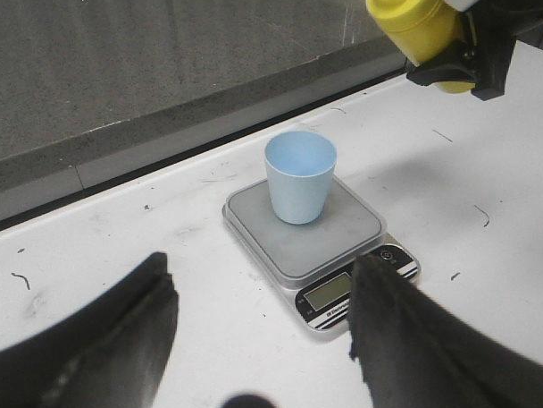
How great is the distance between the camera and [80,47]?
0.517 meters

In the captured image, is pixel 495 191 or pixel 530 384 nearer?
pixel 530 384

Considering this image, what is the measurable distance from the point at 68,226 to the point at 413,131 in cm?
50.3

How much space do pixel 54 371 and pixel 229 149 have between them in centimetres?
58.5

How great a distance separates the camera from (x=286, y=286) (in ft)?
1.455

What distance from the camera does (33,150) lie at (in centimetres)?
49.0

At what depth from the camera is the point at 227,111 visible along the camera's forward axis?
614mm

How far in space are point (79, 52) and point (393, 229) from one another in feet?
1.419

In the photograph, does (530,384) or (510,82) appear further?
(510,82)

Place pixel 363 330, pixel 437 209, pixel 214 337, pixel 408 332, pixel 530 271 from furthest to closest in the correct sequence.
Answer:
pixel 437 209 → pixel 530 271 → pixel 214 337 → pixel 363 330 → pixel 408 332

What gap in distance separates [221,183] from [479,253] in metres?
0.325

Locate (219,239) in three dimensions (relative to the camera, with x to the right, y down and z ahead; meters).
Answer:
(-0.062, 0.042, 0.520)

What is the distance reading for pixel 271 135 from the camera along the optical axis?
26.20 inches

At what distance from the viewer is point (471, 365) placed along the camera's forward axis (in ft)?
0.227

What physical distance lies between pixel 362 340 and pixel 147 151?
1.722 feet

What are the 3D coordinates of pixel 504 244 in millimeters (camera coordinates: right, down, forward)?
(267, 46, 513)

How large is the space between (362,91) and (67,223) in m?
0.510

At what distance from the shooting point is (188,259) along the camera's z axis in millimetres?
498

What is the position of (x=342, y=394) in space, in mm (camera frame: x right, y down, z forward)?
(62, 165, 393)

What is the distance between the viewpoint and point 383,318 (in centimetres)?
9.7

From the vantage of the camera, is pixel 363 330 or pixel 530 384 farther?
pixel 363 330

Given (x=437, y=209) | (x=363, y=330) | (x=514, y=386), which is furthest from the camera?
(x=437, y=209)

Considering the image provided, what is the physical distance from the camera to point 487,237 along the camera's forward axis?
20.50 inches
